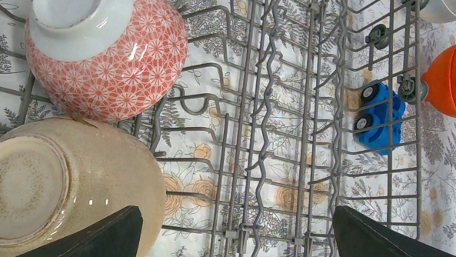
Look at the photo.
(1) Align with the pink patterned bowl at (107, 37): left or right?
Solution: Left!
